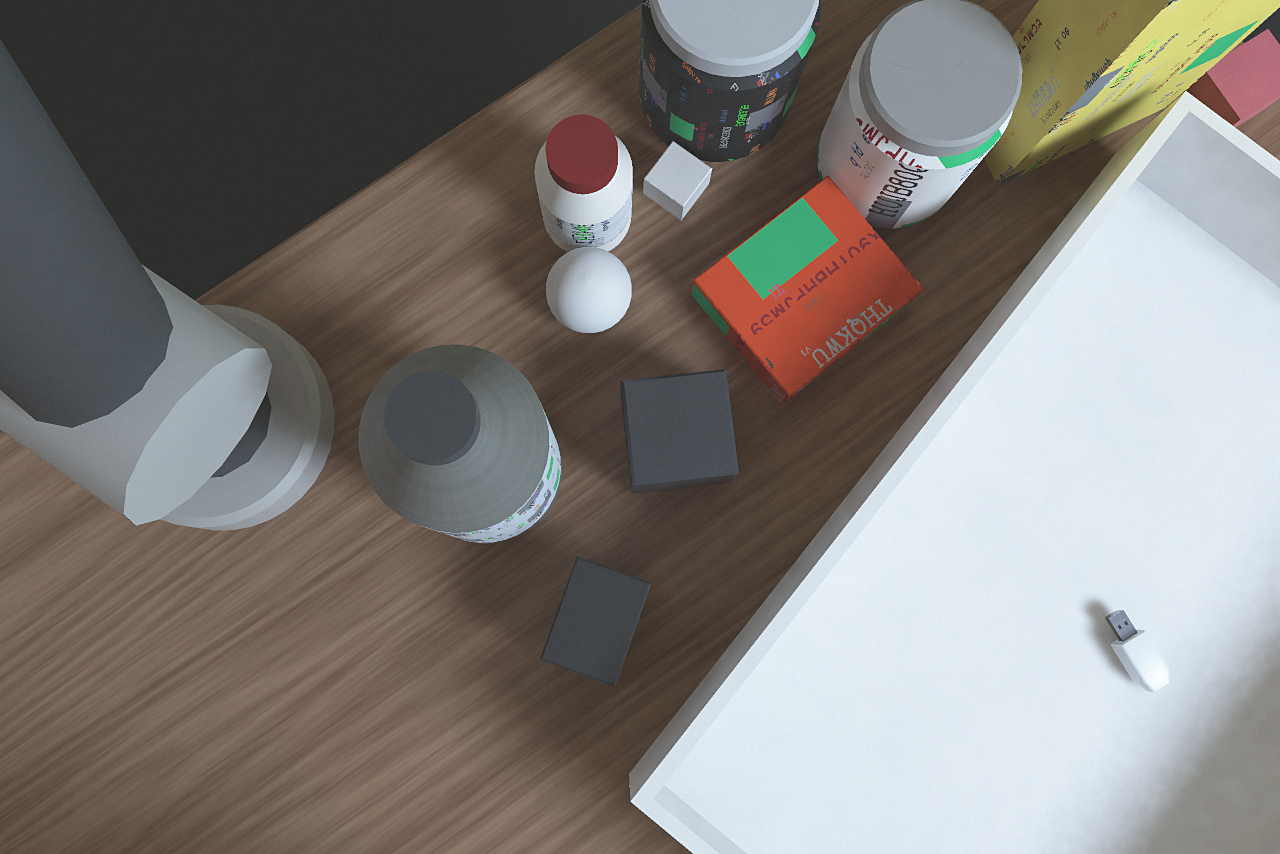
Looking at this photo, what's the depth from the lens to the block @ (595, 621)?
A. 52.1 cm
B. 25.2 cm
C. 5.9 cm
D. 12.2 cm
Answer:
A. 52.1 cm
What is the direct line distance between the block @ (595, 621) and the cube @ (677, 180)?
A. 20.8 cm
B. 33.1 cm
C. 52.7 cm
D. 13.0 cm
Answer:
A. 20.8 cm
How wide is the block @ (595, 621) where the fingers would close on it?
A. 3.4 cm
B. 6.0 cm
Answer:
A. 3.4 cm
